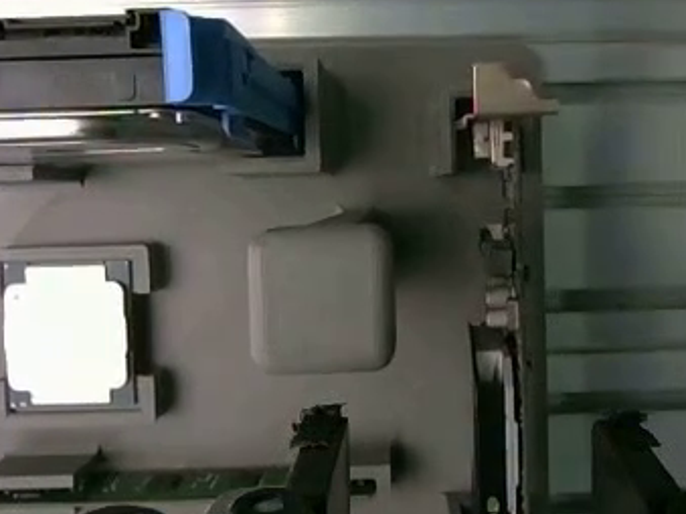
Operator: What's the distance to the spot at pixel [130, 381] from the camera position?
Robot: Looks like 11.7 in.
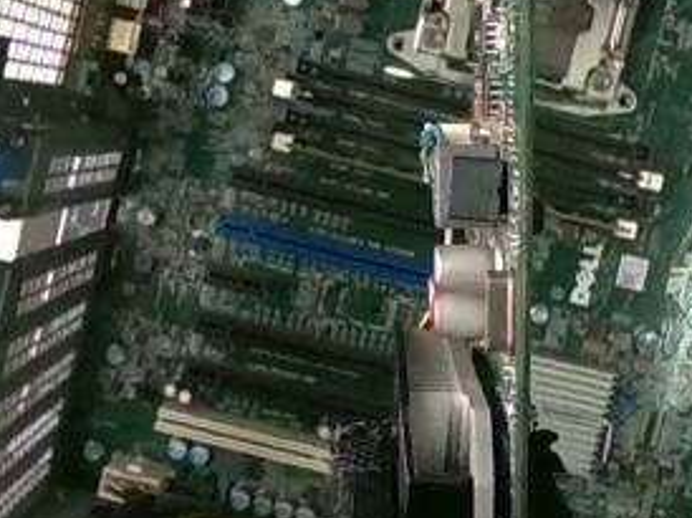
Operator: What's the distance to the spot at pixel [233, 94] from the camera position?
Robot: Looks like 15.8 in.
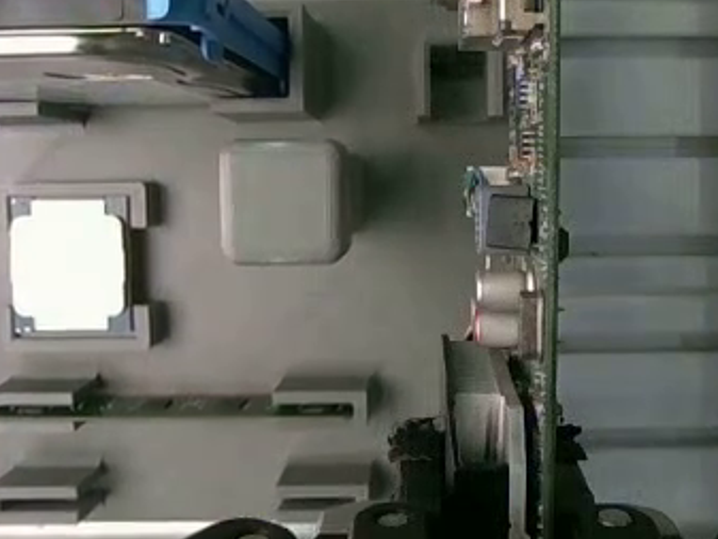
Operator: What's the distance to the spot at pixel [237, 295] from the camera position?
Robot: Looks like 13.5 in.
